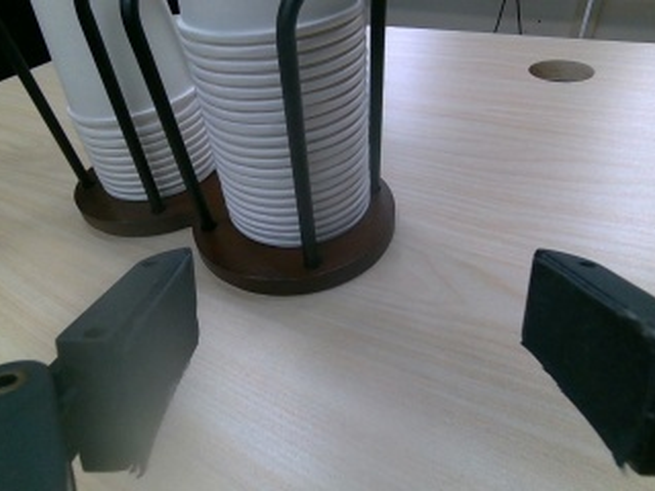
Depth reading at the surface at (5, 209)? A rough figure will do. Tell me briefly.
Answer: About 28 cm.
From this vantage point, how far off is the surface at (183, 205)? A rough figure will do. Tell me briefly.
Answer: Roughly 25 cm.
closer to camera: the surface at (375, 377) or the surface at (379, 84)? Tell me briefly.
Answer: Should be the surface at (375, 377).
